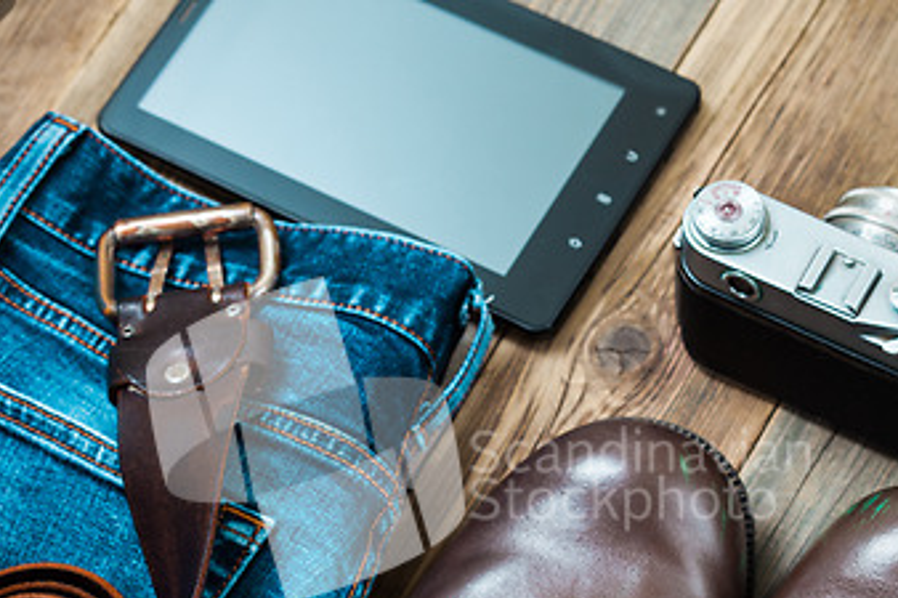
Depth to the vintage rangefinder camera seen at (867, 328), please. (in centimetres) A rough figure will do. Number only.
69
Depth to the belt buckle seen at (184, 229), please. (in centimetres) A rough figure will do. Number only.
75
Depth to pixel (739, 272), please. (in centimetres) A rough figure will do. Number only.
70
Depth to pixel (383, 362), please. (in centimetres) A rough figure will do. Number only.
74
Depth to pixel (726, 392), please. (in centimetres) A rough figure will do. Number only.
78
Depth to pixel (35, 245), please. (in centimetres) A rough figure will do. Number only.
75
